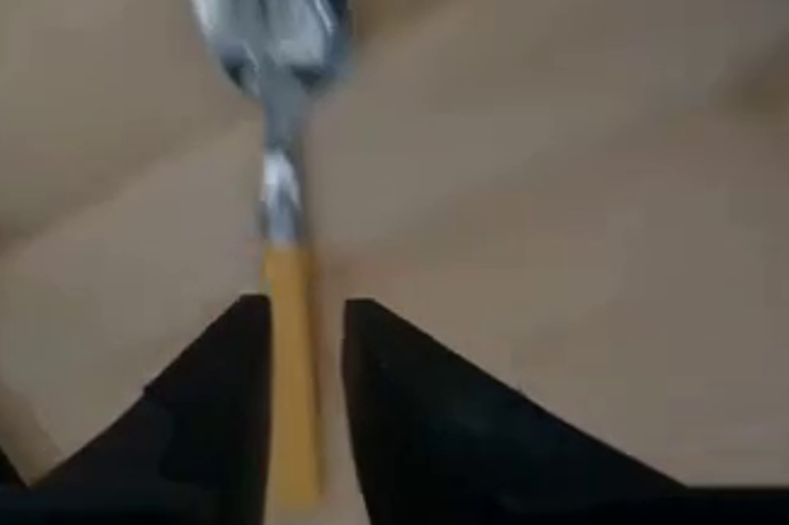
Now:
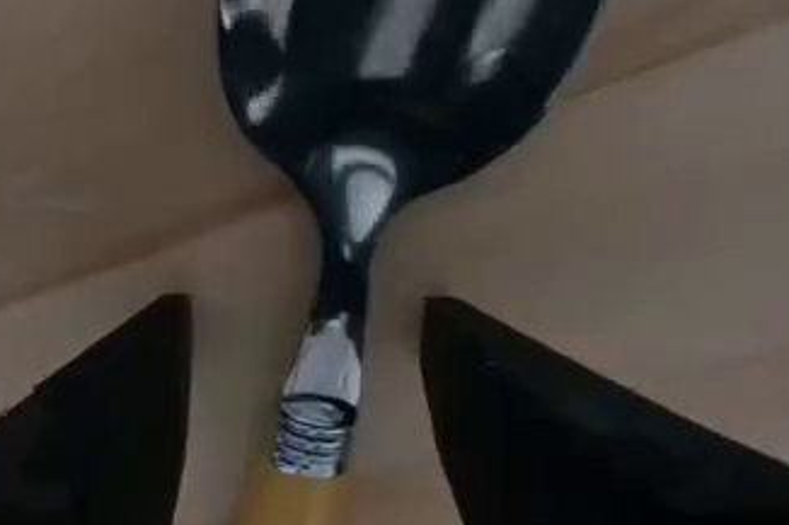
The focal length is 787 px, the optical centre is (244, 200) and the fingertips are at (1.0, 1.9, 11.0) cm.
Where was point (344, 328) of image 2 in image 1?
[282, 168]
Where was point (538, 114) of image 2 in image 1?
[339, 60]
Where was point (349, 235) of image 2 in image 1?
[280, 124]
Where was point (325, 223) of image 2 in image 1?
[266, 116]
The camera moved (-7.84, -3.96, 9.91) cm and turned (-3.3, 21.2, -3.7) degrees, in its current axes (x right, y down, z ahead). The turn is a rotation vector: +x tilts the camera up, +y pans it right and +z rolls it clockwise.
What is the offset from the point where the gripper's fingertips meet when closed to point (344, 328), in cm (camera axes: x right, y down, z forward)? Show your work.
In image 1: (282, 168)
Lens distortion: small
With the camera's turn undone = (282, 168) rotated by (3.3, -21.2, 3.7) degrees = (-15, 112)
Disparity in x = -15 - 344 = -359 px
Pixels from centre = -15 - 244 = -259 px
Depth = (focal length * move right - pixels from centre * move ahead) / disparity = (787 * (-7.84) - (-259) * 9.91) / (-359) = (-6170.08 - (-2566.69)) / (-359) = -3603.39 / (-359) = 10.0 cm
Right of the camera = (x - centre x) * depth / focal length = (344 - 244) * 10.0 / 787 = 1.3 cm
Down from the camera = (y - centre y) * depth / focal length = (328 - 200) * 10.0 / 787 = 1.6 cm
Offset = (right, down, depth) - fingertips = (1.3, 1.6, 10.0) - (1.0, 1.9, 11.0) = (0.3, -0.3, -1.0) cm
Between the fingers? yes
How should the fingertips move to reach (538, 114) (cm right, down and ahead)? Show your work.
In image 1: (339, 60)
Lens distortion: small
With the camera's turn undone = (339, 60) rotated by (3.3, -21.2, 3.7) degrees = (54, 5)
Disparity in x = 54 - 538 = -484 px
Pixels from centre = 54 - 244 = -190 px
Depth = (focal length * move right - pixels from centre * move ahead) / disparity = (787 * (-7.84) - (-190) * 9.91) / (-484) = (-6170.08 - (-1882.9)) / (-484) = -4287.18 / (-484) = 8.9 cm
Right of the camera = (x - centre x) * depth / focal length = (538 - 244) * 8.9 / 787 = 3.3 cm
Down from the camera = (y - centre y) * depth / focal length = (114 - 200) * 8.9 / 787 = -1.0 cm
Offset = (right, down, depth) - fingertips = (3.3, -1.0, 8.9) - (1.0, 1.9, 11.0) = (2.3, -2.9, -2.1) cm
Between the fingers? no
